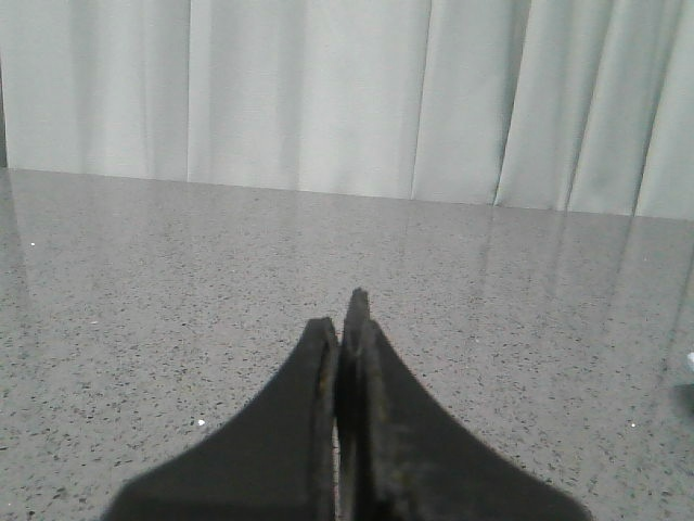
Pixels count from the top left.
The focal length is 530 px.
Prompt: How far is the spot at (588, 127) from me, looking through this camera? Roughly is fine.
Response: 71 centimetres.

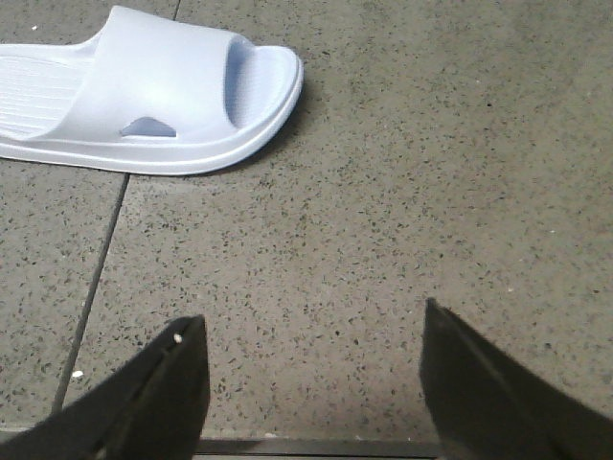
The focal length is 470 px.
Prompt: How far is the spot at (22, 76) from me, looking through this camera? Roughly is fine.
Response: 31 centimetres.

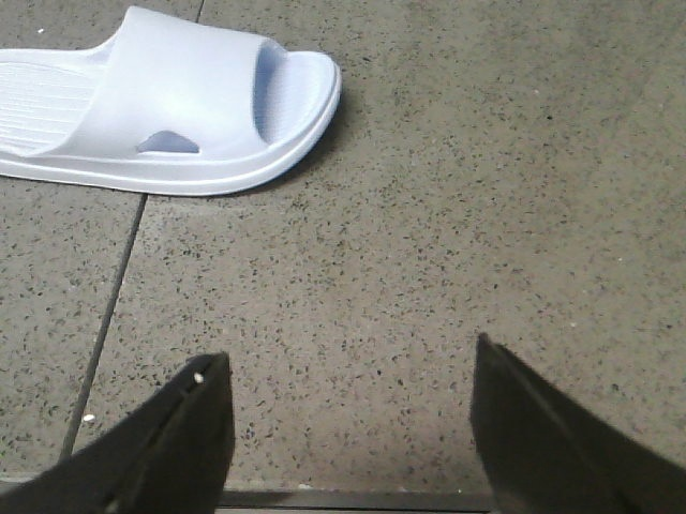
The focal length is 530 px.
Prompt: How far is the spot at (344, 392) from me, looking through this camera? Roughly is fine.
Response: 23 centimetres.

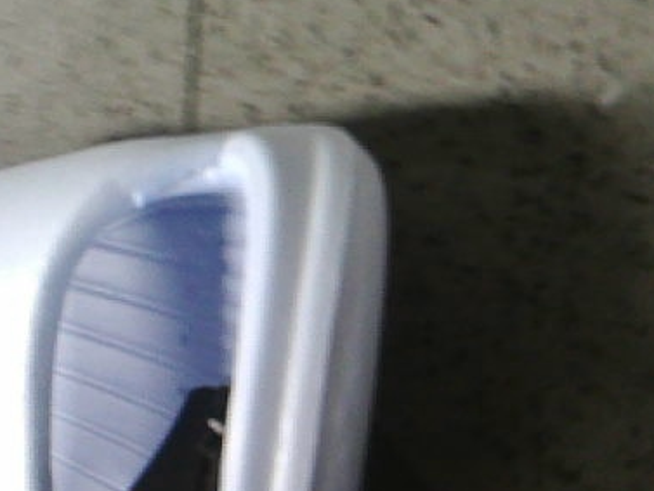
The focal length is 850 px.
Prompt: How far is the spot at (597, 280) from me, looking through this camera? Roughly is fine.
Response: 13 centimetres.

